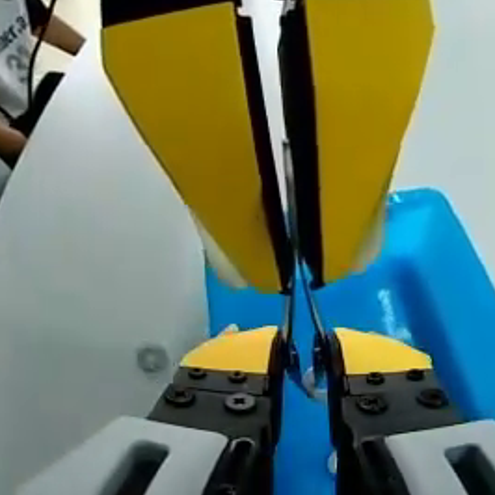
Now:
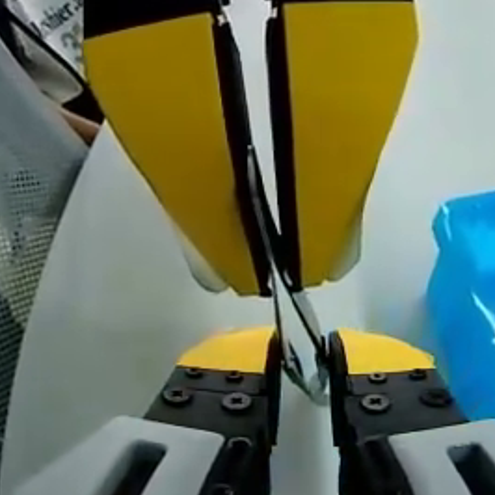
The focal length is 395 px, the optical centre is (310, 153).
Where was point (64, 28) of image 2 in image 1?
[9, 51]
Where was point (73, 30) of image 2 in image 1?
[17, 52]
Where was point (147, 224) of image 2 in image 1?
[46, 233]
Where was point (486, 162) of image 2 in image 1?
hidden
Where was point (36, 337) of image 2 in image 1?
out of view
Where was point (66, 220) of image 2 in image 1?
out of view
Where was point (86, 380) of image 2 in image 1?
out of view
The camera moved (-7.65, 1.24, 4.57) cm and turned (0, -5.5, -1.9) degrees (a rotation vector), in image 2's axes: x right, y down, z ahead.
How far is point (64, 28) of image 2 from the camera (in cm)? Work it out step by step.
In image 1: (9, 51)
Lens distortion: too large to triangulate
Depth by eye ≈ 65.1 cm
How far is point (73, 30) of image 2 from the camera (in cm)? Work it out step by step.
In image 1: (17, 52)
Lens distortion: too large to triangulate
Depth by eye ≈ 67.9 cm
